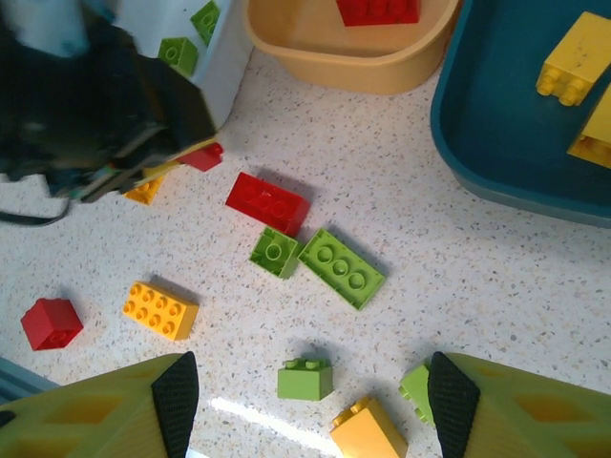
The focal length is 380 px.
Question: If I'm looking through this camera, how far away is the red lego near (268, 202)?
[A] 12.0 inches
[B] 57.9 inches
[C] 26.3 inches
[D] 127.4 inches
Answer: A

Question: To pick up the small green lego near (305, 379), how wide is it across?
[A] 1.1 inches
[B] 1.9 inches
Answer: A

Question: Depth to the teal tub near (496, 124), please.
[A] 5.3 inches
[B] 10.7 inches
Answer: B

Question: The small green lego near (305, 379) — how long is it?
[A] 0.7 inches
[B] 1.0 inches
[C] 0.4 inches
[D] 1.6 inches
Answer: D

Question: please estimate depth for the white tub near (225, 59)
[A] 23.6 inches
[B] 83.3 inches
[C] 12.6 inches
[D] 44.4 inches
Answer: C

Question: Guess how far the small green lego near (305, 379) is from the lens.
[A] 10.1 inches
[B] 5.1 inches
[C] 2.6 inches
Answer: A

